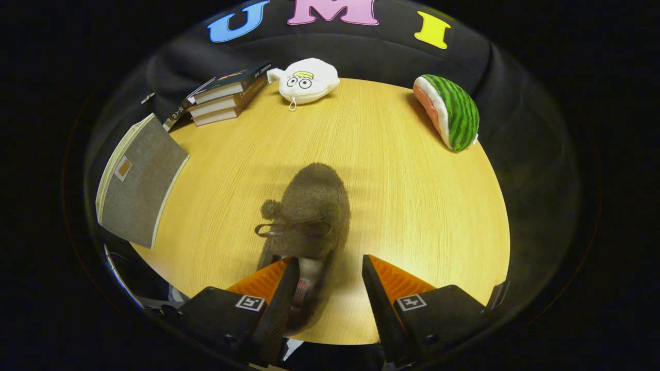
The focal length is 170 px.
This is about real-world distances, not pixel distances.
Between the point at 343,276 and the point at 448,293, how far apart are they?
0.159 meters

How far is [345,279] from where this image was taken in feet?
0.646

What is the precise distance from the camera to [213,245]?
21.0 cm

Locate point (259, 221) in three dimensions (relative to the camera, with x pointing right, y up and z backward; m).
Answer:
(-0.113, -0.050, -0.233)

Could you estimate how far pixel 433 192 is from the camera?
0.865 feet

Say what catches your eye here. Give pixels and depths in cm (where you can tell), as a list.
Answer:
- brown fuzzy shoe (309,211)
- grey storage box (139,180)
- table (412,205): 25.0 cm

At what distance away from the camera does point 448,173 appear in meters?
0.287

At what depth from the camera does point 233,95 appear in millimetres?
293

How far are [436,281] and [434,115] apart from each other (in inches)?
15.60

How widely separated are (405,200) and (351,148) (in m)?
0.143

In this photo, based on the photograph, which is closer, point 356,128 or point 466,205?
point 466,205

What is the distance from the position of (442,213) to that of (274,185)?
0.286m

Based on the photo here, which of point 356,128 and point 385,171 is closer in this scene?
point 385,171

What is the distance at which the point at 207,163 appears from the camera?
0.289 m

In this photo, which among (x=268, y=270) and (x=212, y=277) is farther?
(x=212, y=277)

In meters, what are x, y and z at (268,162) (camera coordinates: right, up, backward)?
(-0.118, 0.062, -0.286)

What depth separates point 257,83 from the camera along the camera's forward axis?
15.47 inches

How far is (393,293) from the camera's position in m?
0.081
